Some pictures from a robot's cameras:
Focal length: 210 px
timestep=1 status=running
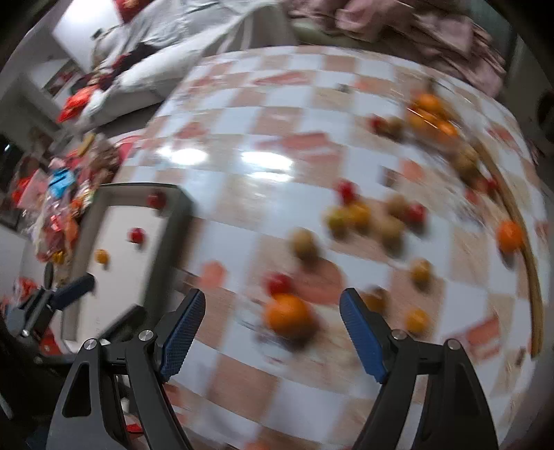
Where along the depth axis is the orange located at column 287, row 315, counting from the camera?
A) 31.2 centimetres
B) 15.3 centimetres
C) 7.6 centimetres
B)
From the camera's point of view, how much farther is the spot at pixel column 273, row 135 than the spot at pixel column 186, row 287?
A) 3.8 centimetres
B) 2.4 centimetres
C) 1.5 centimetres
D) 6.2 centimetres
A)
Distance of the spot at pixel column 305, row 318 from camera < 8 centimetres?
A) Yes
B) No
B)
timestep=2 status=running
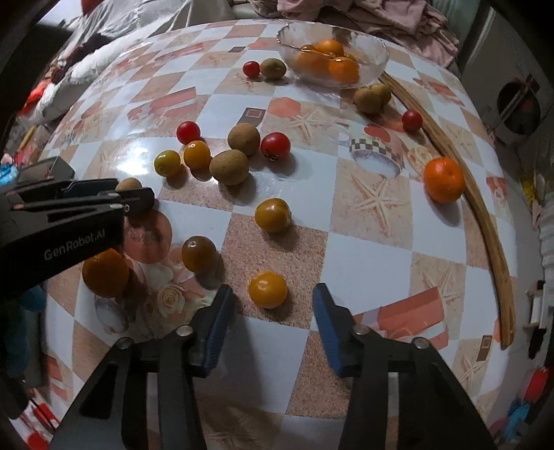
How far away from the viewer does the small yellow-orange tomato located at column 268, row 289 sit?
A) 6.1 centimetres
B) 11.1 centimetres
B)
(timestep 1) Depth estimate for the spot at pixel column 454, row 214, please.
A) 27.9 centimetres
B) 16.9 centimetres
B)
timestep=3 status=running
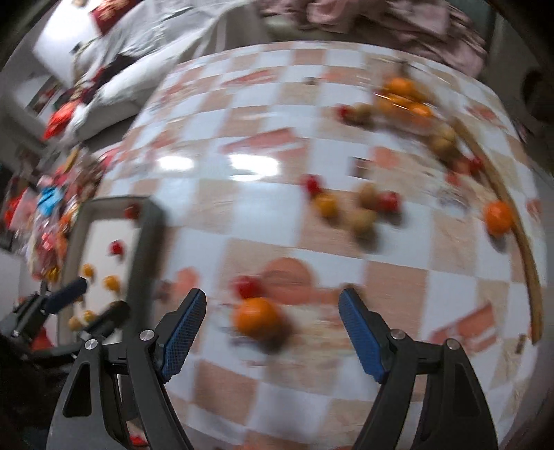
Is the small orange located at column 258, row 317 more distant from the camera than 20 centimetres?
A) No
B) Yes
A)
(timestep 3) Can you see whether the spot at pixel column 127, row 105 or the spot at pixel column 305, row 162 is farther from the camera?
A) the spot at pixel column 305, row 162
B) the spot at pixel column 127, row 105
B)
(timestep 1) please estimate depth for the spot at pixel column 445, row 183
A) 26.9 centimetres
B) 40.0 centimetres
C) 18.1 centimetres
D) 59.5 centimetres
C)
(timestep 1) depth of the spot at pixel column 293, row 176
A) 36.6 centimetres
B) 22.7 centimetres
B)
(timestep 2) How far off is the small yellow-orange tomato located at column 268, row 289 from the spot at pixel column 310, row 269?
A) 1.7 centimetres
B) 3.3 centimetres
B)
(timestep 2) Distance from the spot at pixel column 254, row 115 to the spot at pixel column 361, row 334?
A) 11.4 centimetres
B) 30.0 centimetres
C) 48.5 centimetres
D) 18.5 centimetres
D)
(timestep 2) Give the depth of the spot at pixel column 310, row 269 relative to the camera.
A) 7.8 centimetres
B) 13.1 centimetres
B)
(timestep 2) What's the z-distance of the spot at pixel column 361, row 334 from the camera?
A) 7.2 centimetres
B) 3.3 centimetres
A)
